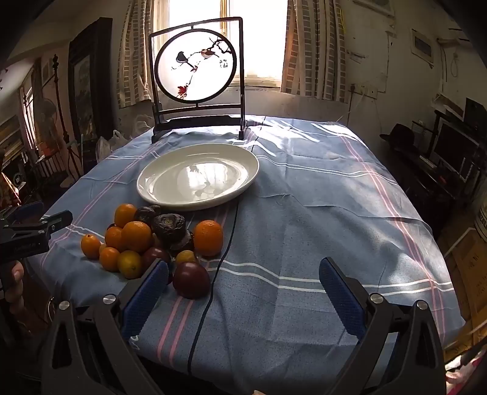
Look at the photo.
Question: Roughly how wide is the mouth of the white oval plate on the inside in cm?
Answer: 25cm.

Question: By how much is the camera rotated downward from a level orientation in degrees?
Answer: 35°.

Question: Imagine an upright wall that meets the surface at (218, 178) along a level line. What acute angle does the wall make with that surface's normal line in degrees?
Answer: 2°.

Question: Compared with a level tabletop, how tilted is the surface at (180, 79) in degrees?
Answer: 89°.

